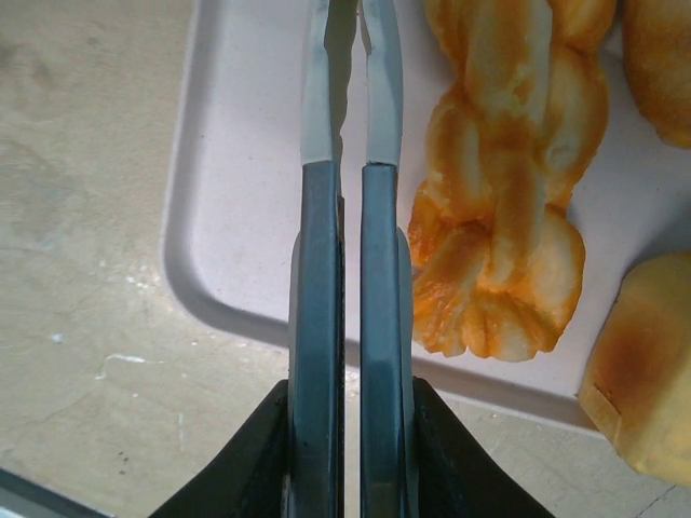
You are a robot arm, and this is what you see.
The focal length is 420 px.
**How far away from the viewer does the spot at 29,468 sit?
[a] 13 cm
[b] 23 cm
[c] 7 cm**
[b]

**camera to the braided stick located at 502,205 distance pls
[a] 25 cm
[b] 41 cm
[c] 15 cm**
[c]

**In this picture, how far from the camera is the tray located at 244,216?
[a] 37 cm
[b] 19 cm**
[b]

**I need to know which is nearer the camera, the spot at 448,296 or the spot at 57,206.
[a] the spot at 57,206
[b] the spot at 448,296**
[b]

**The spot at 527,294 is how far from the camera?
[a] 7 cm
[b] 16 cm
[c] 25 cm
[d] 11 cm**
[b]

